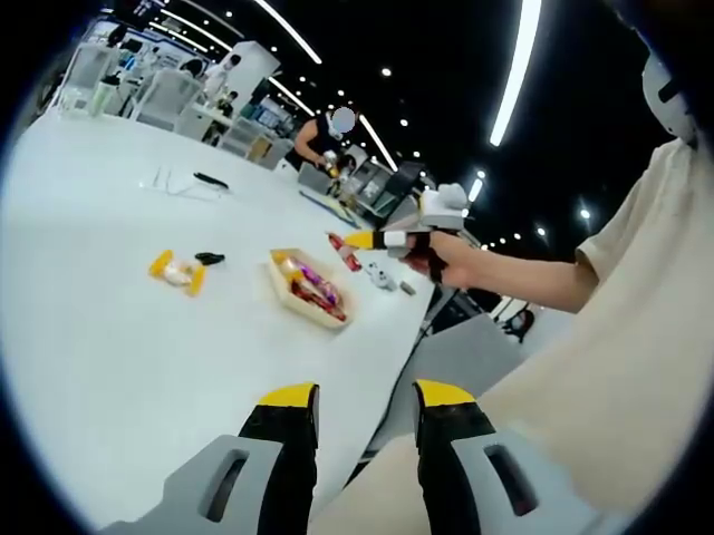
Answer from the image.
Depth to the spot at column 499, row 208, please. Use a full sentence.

The distance between the lens and the spot at column 499, row 208 is 165.6 inches.

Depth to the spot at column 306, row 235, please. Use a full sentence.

The distance between the lens and the spot at column 306, row 235 is 29.0 inches.

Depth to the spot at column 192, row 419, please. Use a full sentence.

The distance between the lens and the spot at column 192, row 419 is 5.3 inches.

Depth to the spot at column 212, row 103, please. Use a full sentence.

The distance between the lens and the spot at column 212, row 103 is 97.2 inches.

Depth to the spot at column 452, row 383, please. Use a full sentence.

The distance between the lens and the spot at column 452, row 383 is 16.2 inches.

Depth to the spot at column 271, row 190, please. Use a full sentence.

The distance between the lens and the spot at column 271, row 190 is 35.9 inches.

